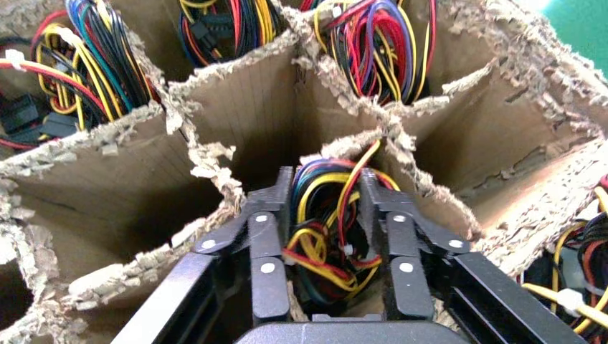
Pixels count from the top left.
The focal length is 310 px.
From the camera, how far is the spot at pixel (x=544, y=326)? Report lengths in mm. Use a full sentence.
The distance between the lens and the spot at pixel (x=544, y=326) is 65mm.

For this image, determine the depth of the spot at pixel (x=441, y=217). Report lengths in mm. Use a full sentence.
Seen from the camera, the spot at pixel (x=441, y=217) lies at a depth of 164mm.

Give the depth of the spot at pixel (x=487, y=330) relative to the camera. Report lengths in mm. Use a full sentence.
The spot at pixel (x=487, y=330) is at a depth of 76mm.

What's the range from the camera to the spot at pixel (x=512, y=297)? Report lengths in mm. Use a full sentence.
Relative to the camera, the spot at pixel (x=512, y=297) sits at a depth of 72mm.

